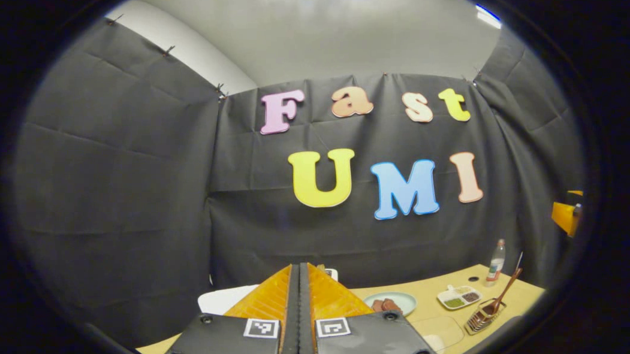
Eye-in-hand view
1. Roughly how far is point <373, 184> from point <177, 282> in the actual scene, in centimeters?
125.3 cm
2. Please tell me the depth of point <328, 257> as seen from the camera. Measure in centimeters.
92.3 cm
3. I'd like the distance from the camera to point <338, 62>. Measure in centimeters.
239.2 cm
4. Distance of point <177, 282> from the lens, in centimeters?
69.2 cm
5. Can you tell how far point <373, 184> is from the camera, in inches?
38.5 in
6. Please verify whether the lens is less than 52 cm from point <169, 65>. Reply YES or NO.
NO
